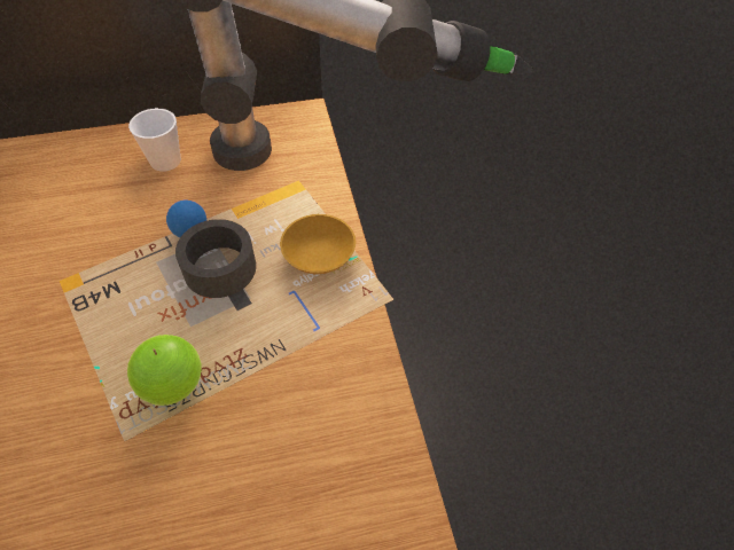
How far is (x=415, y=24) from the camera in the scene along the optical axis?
68.6 cm

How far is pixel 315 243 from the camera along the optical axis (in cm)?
86.4

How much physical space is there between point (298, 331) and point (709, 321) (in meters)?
1.624

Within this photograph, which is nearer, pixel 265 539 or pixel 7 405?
pixel 265 539

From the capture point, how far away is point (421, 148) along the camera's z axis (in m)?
2.347

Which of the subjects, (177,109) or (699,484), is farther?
(699,484)

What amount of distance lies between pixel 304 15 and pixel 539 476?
1331mm

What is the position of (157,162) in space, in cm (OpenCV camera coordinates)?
(-33.4, -18.0, 93.5)

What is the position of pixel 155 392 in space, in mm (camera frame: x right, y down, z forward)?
(-240, 133, 663)

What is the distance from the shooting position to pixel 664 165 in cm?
231.3

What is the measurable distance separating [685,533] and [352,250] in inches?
50.27

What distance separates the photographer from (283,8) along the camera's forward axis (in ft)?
2.360

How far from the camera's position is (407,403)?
72.1 cm

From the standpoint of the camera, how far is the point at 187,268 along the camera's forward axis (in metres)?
0.778

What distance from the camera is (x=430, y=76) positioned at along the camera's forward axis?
263.5cm

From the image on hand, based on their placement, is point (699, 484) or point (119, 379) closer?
point (119, 379)

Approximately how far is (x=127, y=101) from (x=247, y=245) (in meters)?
0.486
